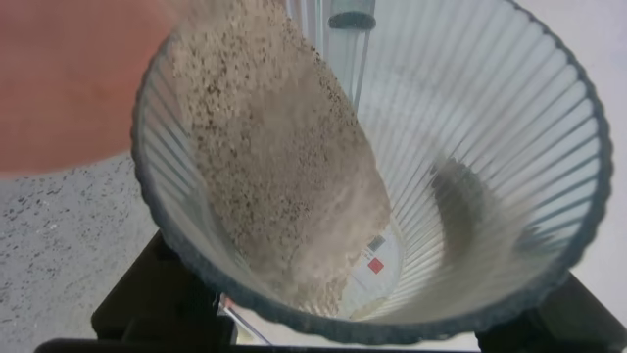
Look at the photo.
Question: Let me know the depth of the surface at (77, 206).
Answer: 21.8 cm

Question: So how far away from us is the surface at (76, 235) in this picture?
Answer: 23.6 cm

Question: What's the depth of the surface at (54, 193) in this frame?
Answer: 19.4 cm

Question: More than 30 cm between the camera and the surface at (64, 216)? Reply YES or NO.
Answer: NO

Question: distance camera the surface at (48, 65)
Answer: 10.6 cm

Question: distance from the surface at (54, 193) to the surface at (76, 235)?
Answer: 5.7 cm

